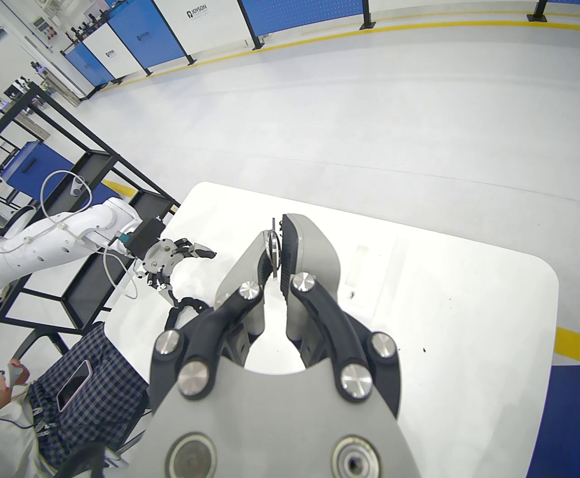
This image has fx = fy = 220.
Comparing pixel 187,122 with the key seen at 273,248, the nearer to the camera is the key seen at 273,248.
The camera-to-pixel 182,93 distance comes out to 294 centimeters.
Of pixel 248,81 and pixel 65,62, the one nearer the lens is pixel 248,81.
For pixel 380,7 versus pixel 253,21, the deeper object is pixel 253,21.
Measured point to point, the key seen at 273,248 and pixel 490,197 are 142 centimeters apart.
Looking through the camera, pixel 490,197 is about 102 centimeters away.
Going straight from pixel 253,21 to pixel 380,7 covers 151 centimeters.
